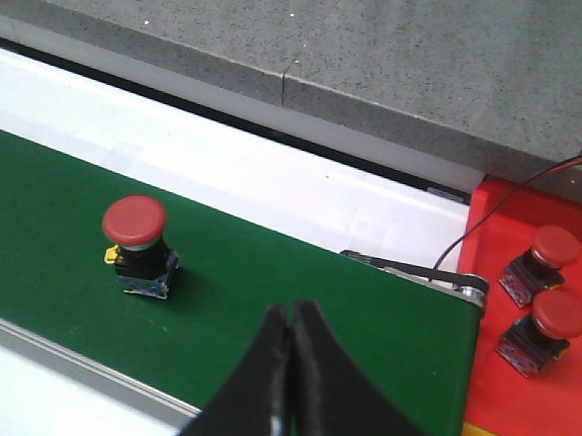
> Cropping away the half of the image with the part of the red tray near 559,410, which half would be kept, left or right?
left
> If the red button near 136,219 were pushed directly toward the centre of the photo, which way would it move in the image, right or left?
right
